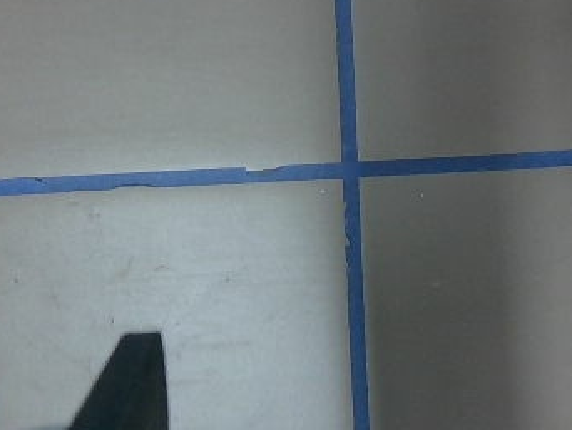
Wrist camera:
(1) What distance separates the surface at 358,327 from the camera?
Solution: Estimated at 0.476 m.
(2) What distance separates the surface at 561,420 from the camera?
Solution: Estimated at 0.478 m.
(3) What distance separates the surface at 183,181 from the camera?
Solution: Estimated at 0.471 m.
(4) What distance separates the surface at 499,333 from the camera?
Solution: Estimated at 0.473 m.
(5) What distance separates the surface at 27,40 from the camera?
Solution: Estimated at 0.466 m.
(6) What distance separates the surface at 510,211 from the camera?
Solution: Estimated at 0.463 m.
